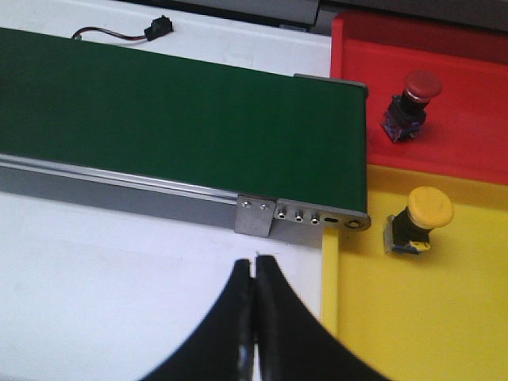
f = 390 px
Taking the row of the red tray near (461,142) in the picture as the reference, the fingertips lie below it.
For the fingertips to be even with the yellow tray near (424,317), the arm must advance 7.5 in.
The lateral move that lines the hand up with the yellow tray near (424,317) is 5.9 in to the right.
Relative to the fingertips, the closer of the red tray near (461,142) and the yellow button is the yellow button.
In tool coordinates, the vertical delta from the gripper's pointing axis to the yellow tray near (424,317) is 6.5 in down.
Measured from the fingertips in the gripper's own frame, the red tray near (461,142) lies 9.6 in to the right, 2.0 in down and 14.1 in forward.
